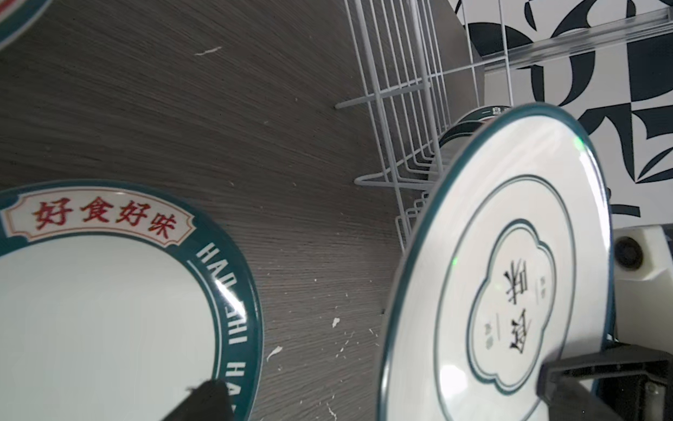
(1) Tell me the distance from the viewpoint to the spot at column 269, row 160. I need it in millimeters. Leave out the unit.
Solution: 298
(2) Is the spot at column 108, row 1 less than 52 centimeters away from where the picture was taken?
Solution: Yes
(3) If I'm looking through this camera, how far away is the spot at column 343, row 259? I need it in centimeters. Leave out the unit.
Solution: 36.9
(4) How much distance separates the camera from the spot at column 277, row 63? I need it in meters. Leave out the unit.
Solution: 0.308
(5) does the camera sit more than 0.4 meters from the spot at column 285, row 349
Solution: No
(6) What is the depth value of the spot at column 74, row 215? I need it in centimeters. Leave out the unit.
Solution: 17.3
